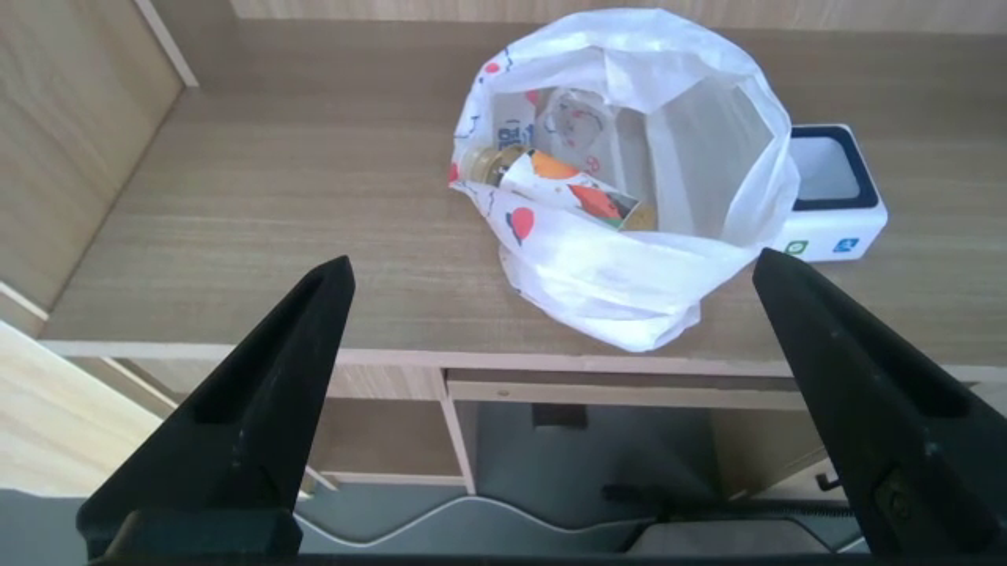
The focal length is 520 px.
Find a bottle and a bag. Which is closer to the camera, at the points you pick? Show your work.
Bottle: at (515, 167), depth ≈ 44.0 cm
Bag: at (623, 91), depth ≈ 51.3 cm
Depths: 44.0 < 51.3
Answer: bottle
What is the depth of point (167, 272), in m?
0.445
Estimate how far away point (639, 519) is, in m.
1.008
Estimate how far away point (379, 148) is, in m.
0.537
